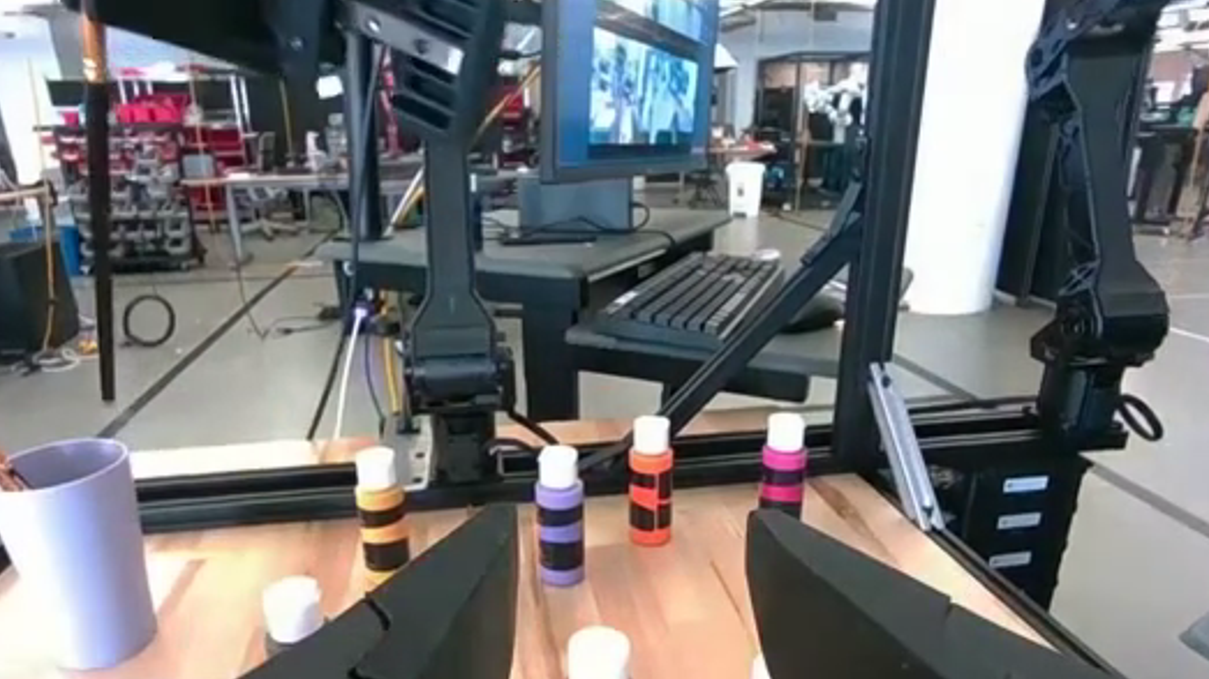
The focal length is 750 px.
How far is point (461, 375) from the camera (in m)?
0.60
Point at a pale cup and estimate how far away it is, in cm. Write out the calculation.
Position in the image: (70, 550)
Opposite edges: (49, 445), (94, 669)
Apparent size = √((94 − 49)² + (669 − 445)²) = 228 px
Actual size ≈ 14.4 cm
Depth = focal length × actual size ÷ apparent size = 750 × 14.4 ÷ 228 = 47.4 cm
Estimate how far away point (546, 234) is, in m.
1.09
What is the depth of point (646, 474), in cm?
57.3
